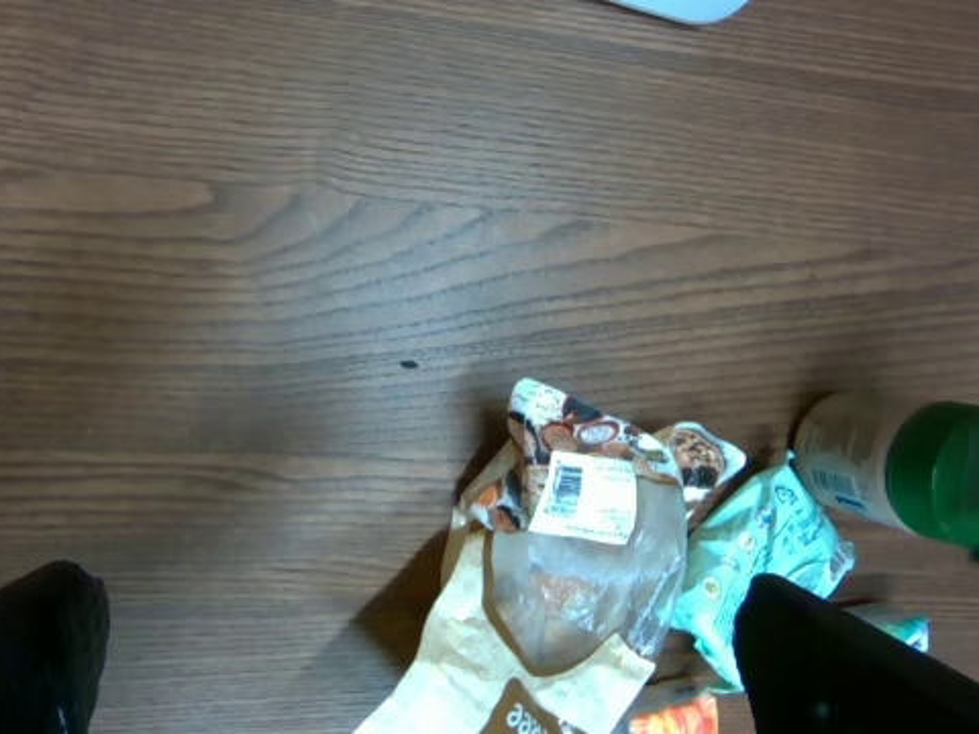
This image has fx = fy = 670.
**Question:** To get my fingers lined up with the white label at pixel (588, 498), which way and how far do I move sideways?
**Answer:** 7.6 centimetres right

**Question:** Distance the end effector must still advance to draw even with the pale green packet at pixel (769, 533)?
**Answer:** roughly 20.4 centimetres

**Question:** Is the bottle at pixel (929, 467) to the gripper's left or to its right?
**Answer:** right

**Question:** In the photo, does the pale green packet at pixel (769, 533) appear to the left of the hand? Answer yes or no.
**Answer:** no

